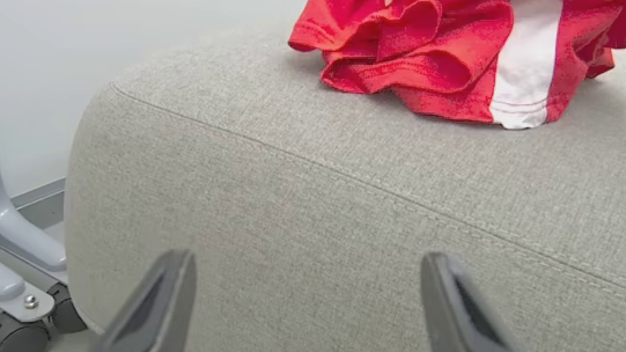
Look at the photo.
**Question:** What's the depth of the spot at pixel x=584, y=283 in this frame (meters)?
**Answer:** About 0.293 meters.

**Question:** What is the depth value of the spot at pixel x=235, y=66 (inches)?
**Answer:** 17.2 inches, roughly.

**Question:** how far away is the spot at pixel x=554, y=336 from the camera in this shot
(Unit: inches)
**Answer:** I'd estimate 11.4 inches.

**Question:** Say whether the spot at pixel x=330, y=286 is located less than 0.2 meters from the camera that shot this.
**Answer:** No.

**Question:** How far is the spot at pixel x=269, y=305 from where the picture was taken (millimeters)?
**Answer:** Estimated at 361 millimeters.

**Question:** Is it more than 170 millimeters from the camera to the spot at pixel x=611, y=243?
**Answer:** Yes.

